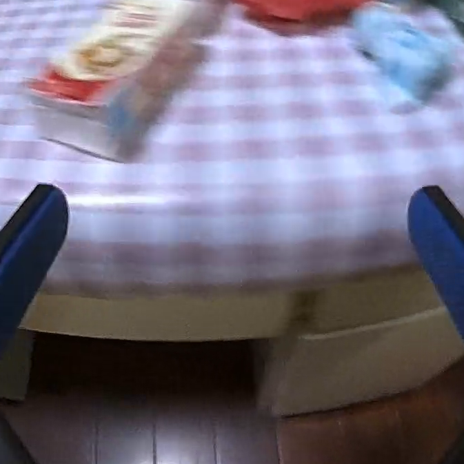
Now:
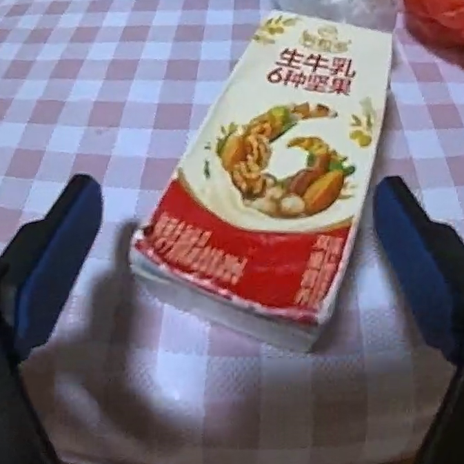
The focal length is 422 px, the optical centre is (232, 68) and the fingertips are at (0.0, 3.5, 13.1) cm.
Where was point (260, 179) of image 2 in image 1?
[94, 62]
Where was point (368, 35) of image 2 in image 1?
[183, 3]
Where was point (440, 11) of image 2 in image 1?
out of view
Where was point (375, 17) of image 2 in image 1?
out of view
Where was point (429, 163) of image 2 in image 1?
[224, 77]
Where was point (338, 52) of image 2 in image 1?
[158, 11]
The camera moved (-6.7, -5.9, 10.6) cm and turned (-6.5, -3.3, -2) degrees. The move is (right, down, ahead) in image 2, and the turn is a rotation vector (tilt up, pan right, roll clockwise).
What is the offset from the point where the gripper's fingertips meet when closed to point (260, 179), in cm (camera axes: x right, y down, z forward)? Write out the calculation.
Same point in image 1: (94, 62)
Lens distortion: small
Without the rotation = (94, 62) rotated by (6.5, 3.3, 2) degrees = (121, 10)
Parallax in y = 10 - 179 = -169 px
Pixels from centre = 10 - 68 = -58 px
Depth = (focal length * move down - pixels from centre * move ahead) / parallax = (422 * (-5.9) - (-58) * 10.6) / (-169) = (-2489.8 - (-614.8)) / (-169) = -1875 / (-169) = 11.1 cm
Right of the camera = (x - centre x) * depth / focal length = (260 - 232) * 11.1 / 422 = 0.7 cm
Down from the camera = (y - centre y) * depth / focal length = (179 - 68) * 11.1 / 422 = 2.9 cm
From the fingertips = (right, down, depth) - fingertips = (0.7, 2.9, 11.1) - (0.0, 3.5, 13.1) = (0.7, -0.6, -2.0) cm
If I closed now, would that point be between the fingertips? yes
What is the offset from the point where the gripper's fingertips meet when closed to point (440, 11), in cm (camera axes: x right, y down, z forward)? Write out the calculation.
Same point in image 1: out of view, so can't triangulate
Estimated depth: about 17.6 cm
Right of the camera: about 9.5 cm
Down from the camera: about -2.6 cm
From the fingertips = (right, down, depth) - fingertips = (9.5, -2.6, 17.6) - (0.0, 3.5, 13.1) = (9.5, -6.1, 4.5) cm
If I closed now, would that point be between the fingertips? no
